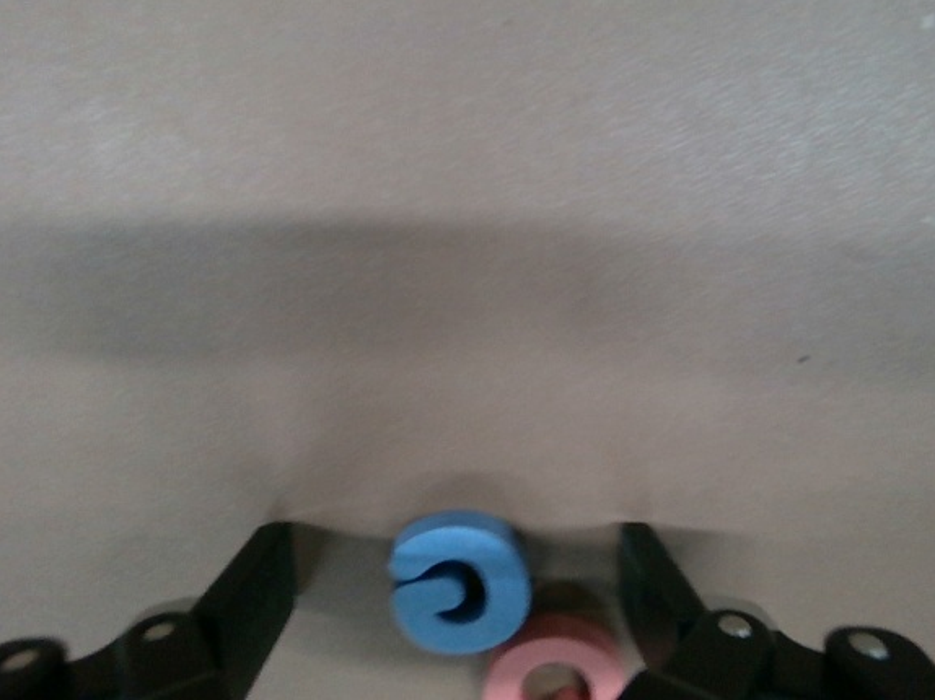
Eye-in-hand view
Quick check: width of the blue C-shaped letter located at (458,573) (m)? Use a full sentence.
The estimated width of the blue C-shaped letter located at (458,573) is 0.031 meters.
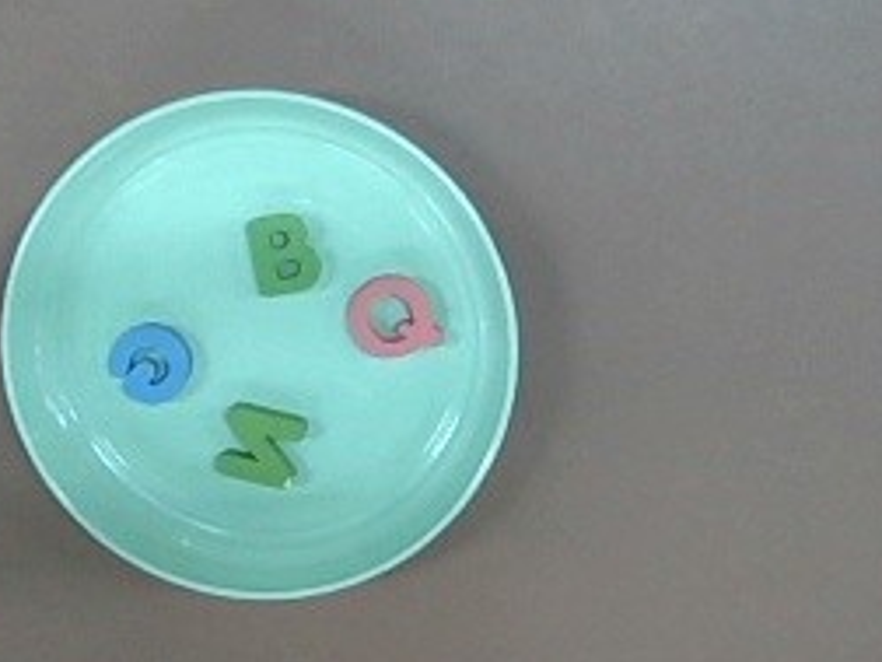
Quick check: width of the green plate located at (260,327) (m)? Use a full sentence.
The estimated width of the green plate located at (260,327) is 0.197 meters.
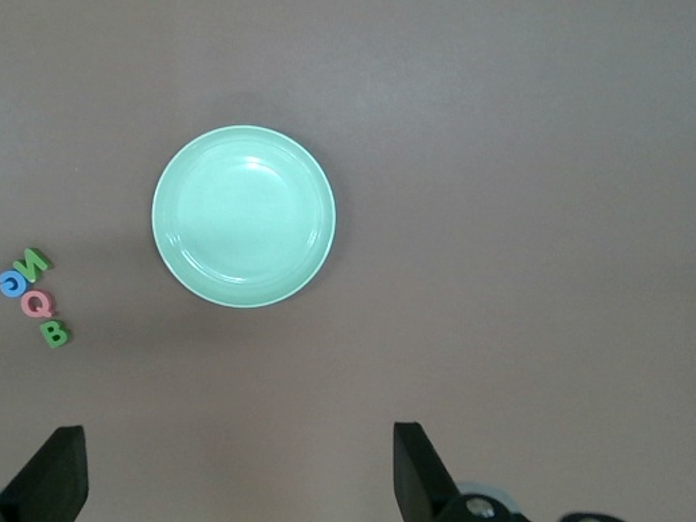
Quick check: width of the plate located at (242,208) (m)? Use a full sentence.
The estimated width of the plate located at (242,208) is 0.198 meters.
